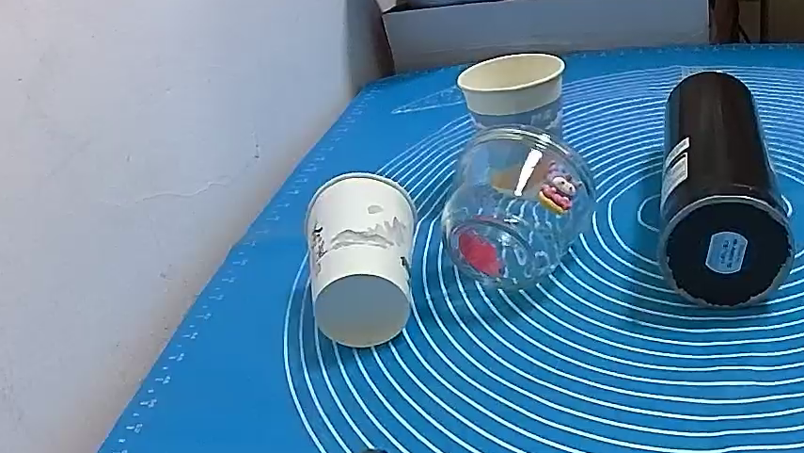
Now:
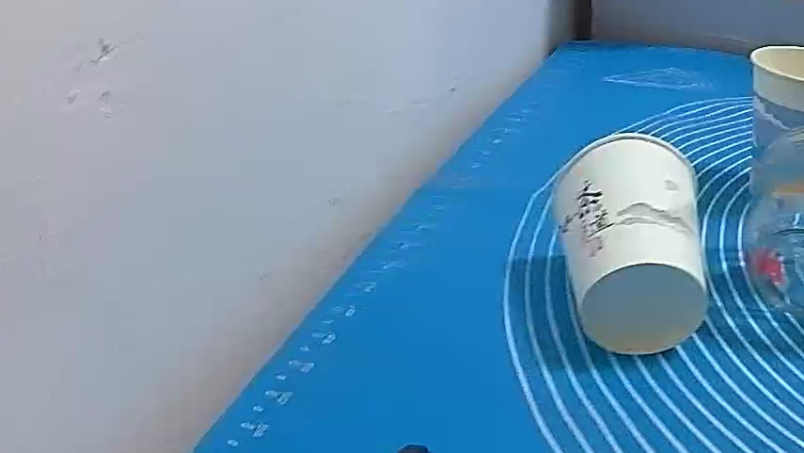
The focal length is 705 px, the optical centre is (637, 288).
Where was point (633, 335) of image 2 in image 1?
[358, 333]
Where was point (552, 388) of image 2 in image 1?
[309, 385]
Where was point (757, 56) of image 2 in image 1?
[465, 76]
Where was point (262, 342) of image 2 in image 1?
[126, 393]
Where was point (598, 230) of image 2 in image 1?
[319, 257]
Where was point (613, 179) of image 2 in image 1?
[330, 214]
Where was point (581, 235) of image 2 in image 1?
[313, 263]
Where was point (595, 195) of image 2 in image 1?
[319, 230]
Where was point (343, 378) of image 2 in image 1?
[174, 406]
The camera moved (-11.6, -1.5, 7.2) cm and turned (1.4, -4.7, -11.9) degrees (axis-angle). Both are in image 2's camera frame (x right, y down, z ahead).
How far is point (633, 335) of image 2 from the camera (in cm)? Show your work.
In image 1: (358, 333)
Lens distortion: too large to triangulate
Estimated depth ≈ 28.6 cm
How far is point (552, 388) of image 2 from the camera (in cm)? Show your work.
In image 1: (309, 385)
Lens distortion: too large to triangulate
Estimated depth ≈ 27.5 cm
